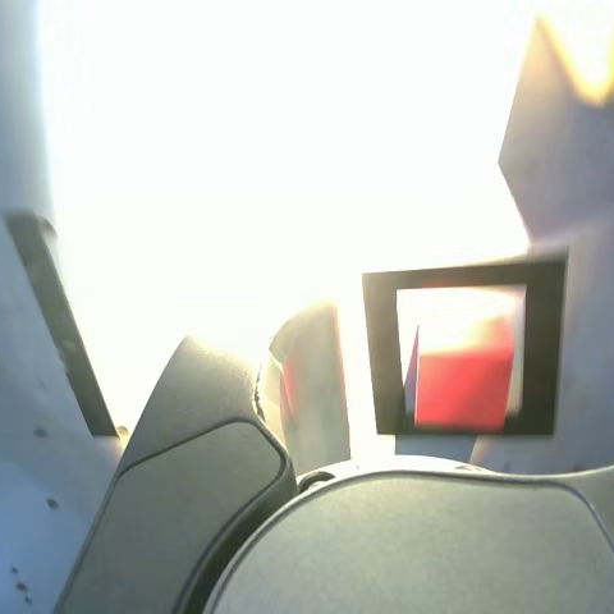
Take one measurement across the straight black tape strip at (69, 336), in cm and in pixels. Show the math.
Physical span ~ 14.7 cm
Endpoints: (21, 214), (108, 435)
Span in the image = sqrt((108 - 21)**2 + (435 - 214)**2) = 238 px
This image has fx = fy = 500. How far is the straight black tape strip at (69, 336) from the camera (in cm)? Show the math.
Depth = focal length * physical span / span in the image = 500 * 14.7 / 238 = 30.9 cm
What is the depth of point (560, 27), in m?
0.193
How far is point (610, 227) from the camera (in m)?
0.221
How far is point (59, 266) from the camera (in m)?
0.278
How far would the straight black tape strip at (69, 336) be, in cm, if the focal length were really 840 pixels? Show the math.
Depth = focal length * physical span / span in the image = 840 * 14.7 / 238 = 51.9 cm
